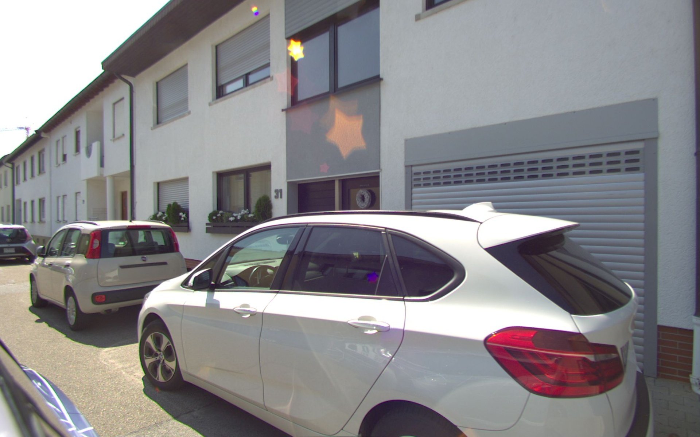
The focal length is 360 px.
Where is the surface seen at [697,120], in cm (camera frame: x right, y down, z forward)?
(300, -80, 309)

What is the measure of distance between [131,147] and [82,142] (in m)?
6.35

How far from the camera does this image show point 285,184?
6623 mm

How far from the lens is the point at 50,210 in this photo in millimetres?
19867

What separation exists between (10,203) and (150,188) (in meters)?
27.5

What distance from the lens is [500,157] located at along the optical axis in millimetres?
4141

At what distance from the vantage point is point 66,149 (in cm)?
1752

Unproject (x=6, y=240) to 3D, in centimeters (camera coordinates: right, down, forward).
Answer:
(-1271, 83, 1366)

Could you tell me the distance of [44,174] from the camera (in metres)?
20.9

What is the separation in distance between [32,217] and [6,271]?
602 inches

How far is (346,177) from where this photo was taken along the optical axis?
597 cm

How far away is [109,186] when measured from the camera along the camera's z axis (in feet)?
52.3

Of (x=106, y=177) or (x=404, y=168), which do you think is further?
(x=106, y=177)

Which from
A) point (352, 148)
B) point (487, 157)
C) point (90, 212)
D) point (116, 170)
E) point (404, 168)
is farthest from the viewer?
point (90, 212)

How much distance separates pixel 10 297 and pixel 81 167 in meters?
9.40

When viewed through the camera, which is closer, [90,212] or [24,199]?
[90,212]

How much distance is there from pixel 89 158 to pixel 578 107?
16.3 meters

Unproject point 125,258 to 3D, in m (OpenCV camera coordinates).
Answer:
(-3.17, 0.58, 5.26)

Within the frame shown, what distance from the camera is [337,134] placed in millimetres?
5784

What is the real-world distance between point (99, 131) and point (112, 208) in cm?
428

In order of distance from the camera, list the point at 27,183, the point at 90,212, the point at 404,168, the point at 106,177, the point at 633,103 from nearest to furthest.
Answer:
the point at 633,103 < the point at 404,168 < the point at 106,177 < the point at 90,212 < the point at 27,183

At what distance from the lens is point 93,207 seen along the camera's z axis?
15.5m

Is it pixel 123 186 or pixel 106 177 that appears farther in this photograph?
pixel 123 186
